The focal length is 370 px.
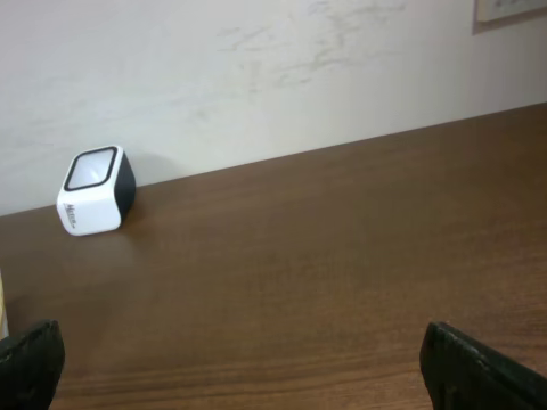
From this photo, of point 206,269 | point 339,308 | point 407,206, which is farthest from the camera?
point 407,206

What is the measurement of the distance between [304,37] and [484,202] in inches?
12.75

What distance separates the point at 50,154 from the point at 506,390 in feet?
2.240

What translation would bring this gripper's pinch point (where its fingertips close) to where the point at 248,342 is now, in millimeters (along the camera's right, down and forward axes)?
(-12, 79, 210)

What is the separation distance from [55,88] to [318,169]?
425mm

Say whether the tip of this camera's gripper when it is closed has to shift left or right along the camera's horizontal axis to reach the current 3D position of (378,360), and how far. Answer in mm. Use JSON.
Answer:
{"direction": "right", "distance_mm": 84}

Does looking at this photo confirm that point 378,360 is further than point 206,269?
No

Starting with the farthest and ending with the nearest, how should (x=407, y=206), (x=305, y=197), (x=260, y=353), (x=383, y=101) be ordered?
(x=383, y=101), (x=305, y=197), (x=407, y=206), (x=260, y=353)

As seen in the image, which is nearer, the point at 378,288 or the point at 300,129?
the point at 378,288

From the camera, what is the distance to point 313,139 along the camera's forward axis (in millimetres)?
614

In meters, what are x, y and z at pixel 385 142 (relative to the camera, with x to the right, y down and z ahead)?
(0.172, -0.096, 0.589)

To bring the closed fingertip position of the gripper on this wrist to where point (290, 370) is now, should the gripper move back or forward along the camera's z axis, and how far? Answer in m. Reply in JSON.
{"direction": "forward", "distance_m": 0.183}

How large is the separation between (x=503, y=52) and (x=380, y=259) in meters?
0.414

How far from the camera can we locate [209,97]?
56.8cm

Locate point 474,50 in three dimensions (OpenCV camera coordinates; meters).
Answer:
(0.293, -0.226, 0.564)

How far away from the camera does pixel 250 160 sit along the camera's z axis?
0.625 meters

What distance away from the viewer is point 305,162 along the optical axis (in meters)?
0.587

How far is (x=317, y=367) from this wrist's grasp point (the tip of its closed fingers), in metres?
0.204

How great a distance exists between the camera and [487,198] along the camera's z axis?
0.418m

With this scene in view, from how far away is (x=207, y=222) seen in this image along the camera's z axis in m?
0.483

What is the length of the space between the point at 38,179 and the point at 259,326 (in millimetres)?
522

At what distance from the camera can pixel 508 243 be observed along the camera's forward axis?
1.158 feet

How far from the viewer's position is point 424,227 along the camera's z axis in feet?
1.298

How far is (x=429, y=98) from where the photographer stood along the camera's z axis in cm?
59.4

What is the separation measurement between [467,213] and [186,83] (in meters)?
0.417

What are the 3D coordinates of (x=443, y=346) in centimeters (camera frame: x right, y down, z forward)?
(3.9, 3.3, 8.9)

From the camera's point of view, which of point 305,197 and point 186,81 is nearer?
point 305,197
